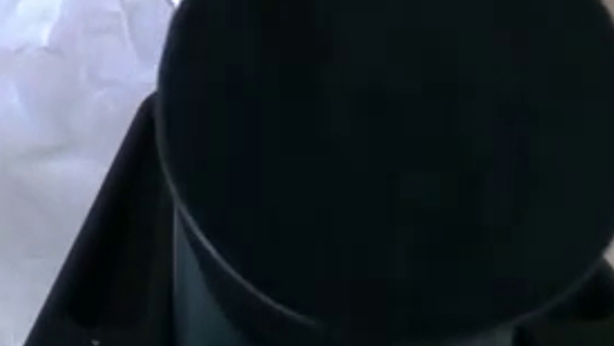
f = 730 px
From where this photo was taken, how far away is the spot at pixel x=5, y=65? roughly 40.0 cm
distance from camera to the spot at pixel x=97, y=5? roughly 40.8 cm
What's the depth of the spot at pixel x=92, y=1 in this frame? roughly 40.6 cm
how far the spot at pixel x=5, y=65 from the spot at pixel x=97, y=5 roughly 6.2 cm
